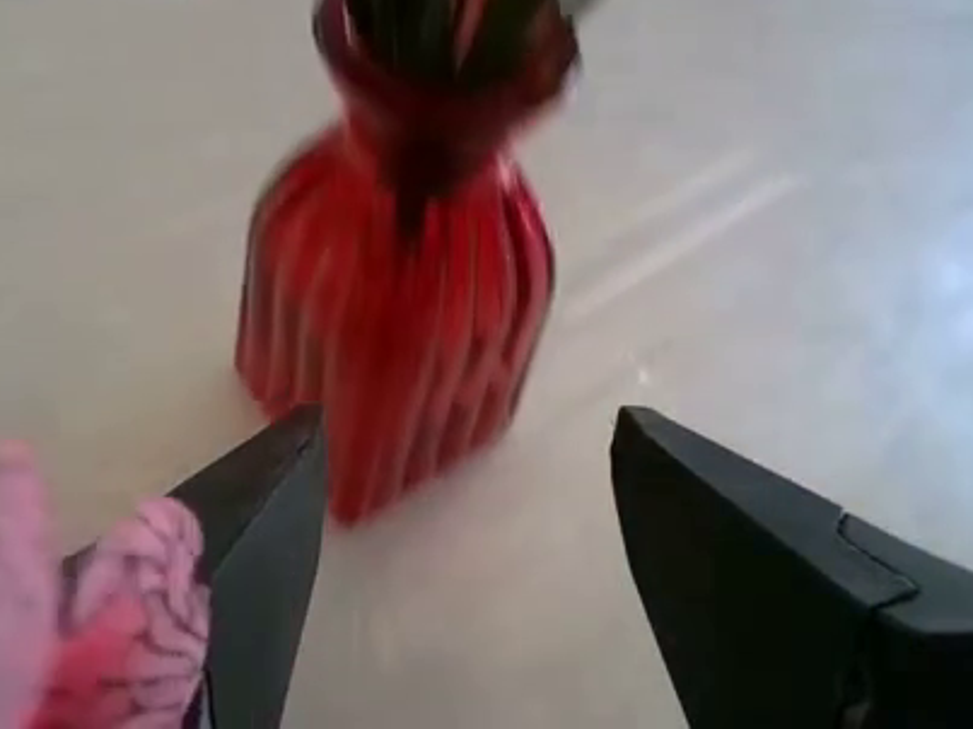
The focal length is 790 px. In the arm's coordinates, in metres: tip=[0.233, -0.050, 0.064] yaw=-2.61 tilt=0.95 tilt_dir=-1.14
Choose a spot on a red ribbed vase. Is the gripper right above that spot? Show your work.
Red ribbed vase: at (404, 331)
Spot straight below the gripper: (370, 582)
Offset right in the picture: about -0.003 m
Offset up in the picture: about 0.027 m
Picture right, in the arm's axes = (cos(yaw), sin(yaw)) = (cos(-2.61), sin(-2.61)) = (-0.862, -0.507)
Picture up, in the arm's axes = (-sin(yaw), cos(yaw)) = (0.507, -0.862)
Move = offset right * picture right + offset up * picture up = -0.003 * (-0.862, -0.507) + 0.027 * (0.507, -0.862) = (0.016, -0.022) m
Target = tip + move = (0.233, -0.050) + (0.016, -0.022) = (0.249, -0.072) m
Distance to move = sqrt(0.016^2 + (-0.022)^2) = 0.027 m
Lined up (within 0.02 m)? 0.027 >= 0.02, so no
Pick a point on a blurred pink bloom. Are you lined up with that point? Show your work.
Blurred pink bloom: at (66, 621)
Spot straight below the gripper: (370, 582)
Offset right in the picture: about -0.036 m
Offset up in the picture: about -0.034 m
Picture right, in the arm's axes = (cos(yaw), sin(yaw)) = (cos(-2.61), sin(-2.61)) = (-0.862, -0.507)
Picture up, in the arm's axes = (-sin(yaw), cos(yaw)) = (0.507, -0.862)
Move = offset right * picture right + offset up * picture up = -0.036 * (-0.862, -0.507) + (-0.034) * (0.507, -0.862) = (0.014, 0.048) m
Target = tip + move = (0.233, -0.050) + (0.014, 0.048) = (0.247, -0.002) m
Distance to move = sqrt(0.014^2 + 0.048^2) = 0.050 m
Lined up (within 0.02 m)? 0.050 >= 0.02, so no
